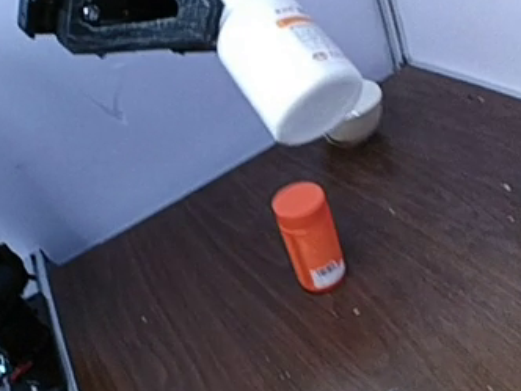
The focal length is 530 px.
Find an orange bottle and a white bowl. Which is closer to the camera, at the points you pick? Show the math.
Orange bottle: pixel (303, 212), depth ≈ 48.7 cm
White bowl: pixel (366, 129), depth ≈ 70.6 cm
Comparison: 48.7 < 70.6
Answer: orange bottle
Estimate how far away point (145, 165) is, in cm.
84.0
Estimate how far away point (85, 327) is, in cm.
62.5
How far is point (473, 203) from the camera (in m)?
0.54
